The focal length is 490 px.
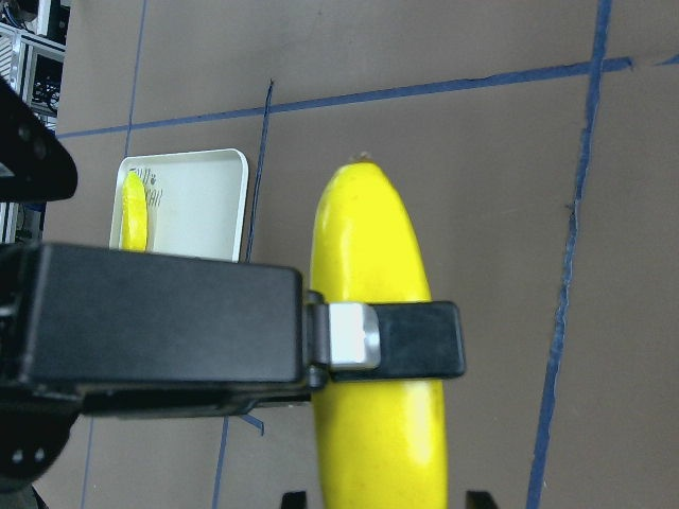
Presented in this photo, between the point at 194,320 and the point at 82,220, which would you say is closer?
the point at 194,320

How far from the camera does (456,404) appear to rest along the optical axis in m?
0.44

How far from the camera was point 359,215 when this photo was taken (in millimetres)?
165

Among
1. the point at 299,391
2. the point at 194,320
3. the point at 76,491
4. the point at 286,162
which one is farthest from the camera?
the point at 76,491

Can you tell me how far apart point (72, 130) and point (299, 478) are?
0.95 meters

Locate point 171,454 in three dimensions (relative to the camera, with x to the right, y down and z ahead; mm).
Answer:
(-254, 303, 736)

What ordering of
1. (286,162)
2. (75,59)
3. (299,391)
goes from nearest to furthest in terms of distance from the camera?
(299,391), (286,162), (75,59)

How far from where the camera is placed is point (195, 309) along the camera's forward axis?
0.11m

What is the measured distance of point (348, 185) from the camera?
0.558 feet

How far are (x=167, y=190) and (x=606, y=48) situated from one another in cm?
64.7

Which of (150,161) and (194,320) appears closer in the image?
(194,320)

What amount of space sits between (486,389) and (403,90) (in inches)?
11.83

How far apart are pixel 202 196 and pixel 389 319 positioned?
634 millimetres

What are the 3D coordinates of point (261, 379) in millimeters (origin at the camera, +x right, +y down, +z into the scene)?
(-18, 29, 113)

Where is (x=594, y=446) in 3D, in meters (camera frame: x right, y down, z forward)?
(0.187, 0.143, 0.361)

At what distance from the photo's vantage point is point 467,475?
0.42m

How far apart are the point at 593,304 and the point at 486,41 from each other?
0.25m

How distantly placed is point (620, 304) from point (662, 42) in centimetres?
19.1

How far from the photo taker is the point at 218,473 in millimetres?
656

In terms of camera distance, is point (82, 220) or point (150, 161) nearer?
point (150, 161)

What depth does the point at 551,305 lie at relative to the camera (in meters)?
0.39

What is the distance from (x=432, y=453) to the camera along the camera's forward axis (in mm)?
146

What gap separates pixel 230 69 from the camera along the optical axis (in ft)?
2.33
